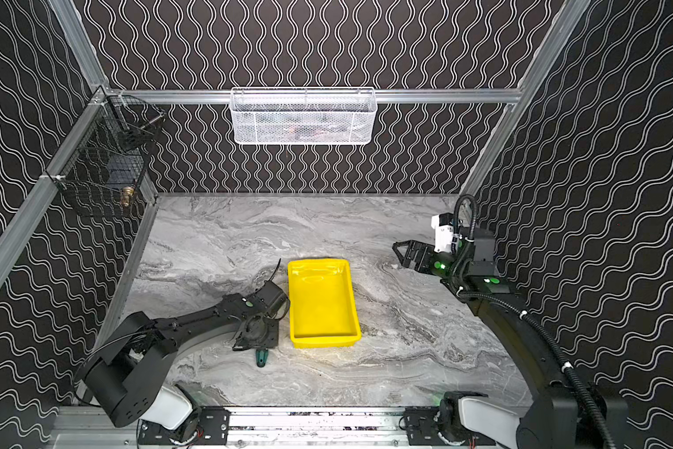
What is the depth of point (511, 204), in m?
1.010
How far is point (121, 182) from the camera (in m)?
0.860
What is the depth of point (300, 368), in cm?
84.6
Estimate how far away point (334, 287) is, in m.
0.991
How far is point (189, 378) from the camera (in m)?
0.831
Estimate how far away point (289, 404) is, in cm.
79.7
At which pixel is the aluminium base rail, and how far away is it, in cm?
(248, 428), 76.7 cm
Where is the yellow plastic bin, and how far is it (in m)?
(322, 305), 0.935 m
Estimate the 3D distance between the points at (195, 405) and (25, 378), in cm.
35.4
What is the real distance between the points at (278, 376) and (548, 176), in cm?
118.6
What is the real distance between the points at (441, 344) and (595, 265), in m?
0.386
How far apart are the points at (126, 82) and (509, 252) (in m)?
1.250
